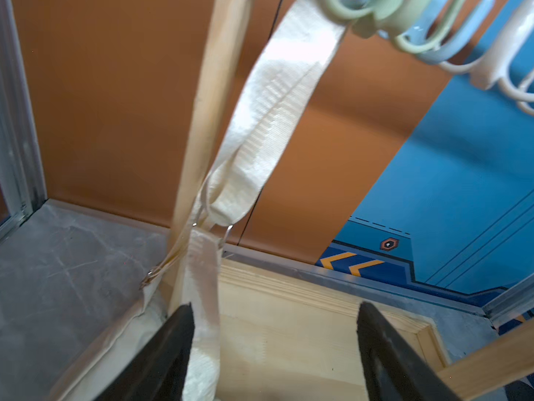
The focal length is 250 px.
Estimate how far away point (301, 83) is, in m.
0.159
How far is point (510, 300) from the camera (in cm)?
70.3
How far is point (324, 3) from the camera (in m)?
0.135
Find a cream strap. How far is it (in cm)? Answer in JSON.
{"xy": [291, 65], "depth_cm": 15.0}
